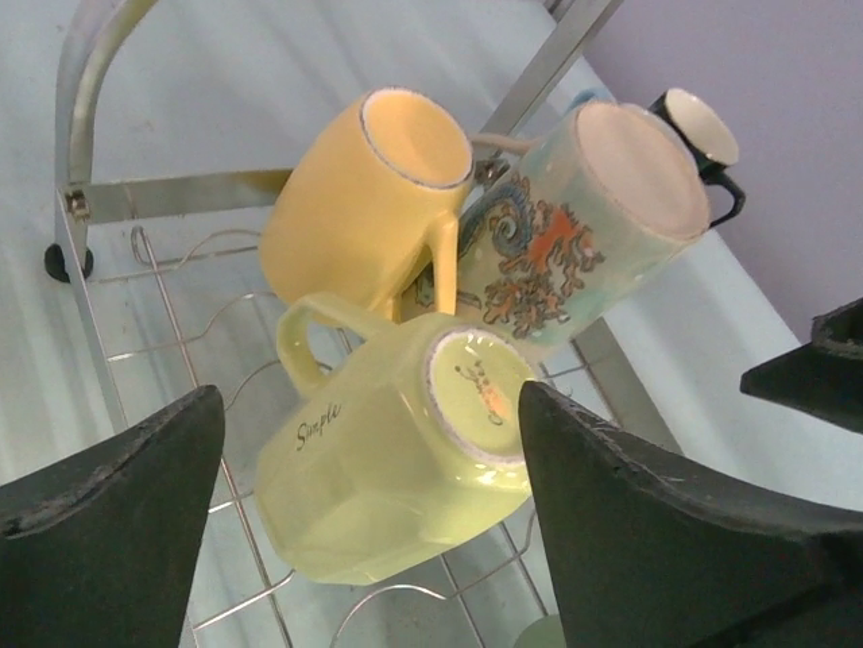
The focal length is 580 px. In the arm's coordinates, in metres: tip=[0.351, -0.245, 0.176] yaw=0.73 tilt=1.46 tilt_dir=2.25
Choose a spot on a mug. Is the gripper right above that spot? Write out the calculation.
Mug: at (390, 466)
Where the gripper would land: (344, 420)
Offset right in the picture: about 0.011 m
Offset up in the picture: about -0.014 m
Picture right, in the arm's axes = (cos(yaw), sin(yaw)) = (cos(0.73), sin(0.73)) = (0.745, 0.667)
Picture up, in the arm's axes = (-sin(yaw), cos(yaw)) = (-0.667, 0.745)
Move = offset right * picture right + offset up * picture up = 0.011 * (0.745, 0.667) + (-0.014) * (-0.667, 0.745) = (0.018, -0.003) m
New position = tip + move = (0.351, -0.245) + (0.018, -0.003) = (0.369, -0.248) m
Distance to move = sqrt(0.018^2 + (-0.003)^2) = 0.018 m
Lined up (within 0.02 m)? 0.018 < 0.02, so yes
